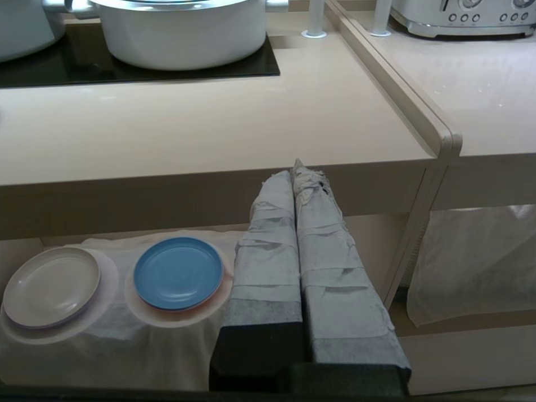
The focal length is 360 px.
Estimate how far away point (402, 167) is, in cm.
44.3
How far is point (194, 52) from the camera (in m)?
0.60
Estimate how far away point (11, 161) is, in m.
0.44
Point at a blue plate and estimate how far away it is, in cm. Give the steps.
Position in the image: (179, 267)
Opposite edges: (134, 284), (221, 263)
Size in pixels = √((221 − 134)² + (284 − 263)²) = 89 px
Real size ≈ 18.8 cm
Depth = focal length × real size / size in pixels = 360 × 18.8 / 89 = 76.0 cm
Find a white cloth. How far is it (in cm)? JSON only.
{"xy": [513, 258], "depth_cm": 77.1}
